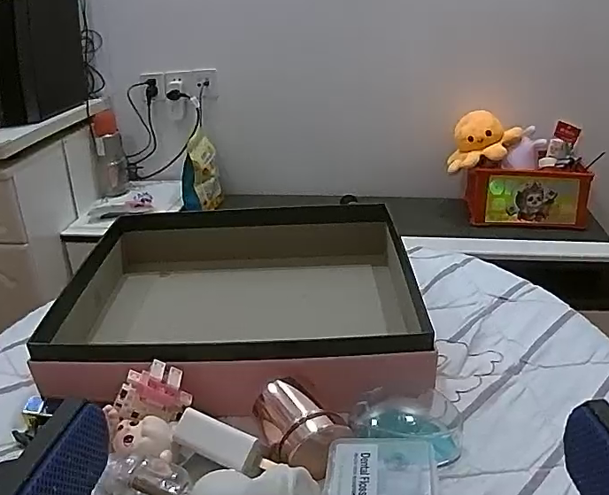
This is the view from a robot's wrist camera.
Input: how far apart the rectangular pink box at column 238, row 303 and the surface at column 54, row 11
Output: 128.5 cm
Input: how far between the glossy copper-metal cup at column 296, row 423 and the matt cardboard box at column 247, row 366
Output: 5.6 cm
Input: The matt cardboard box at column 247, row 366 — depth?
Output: 33.9 cm
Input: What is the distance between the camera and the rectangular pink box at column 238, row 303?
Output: 48.3 cm
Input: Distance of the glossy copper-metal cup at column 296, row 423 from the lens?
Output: 29.9 cm
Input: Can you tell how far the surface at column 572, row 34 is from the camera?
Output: 132.8 cm
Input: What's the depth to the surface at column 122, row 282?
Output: 53.1 cm
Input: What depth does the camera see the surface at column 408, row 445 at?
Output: 28.3 cm
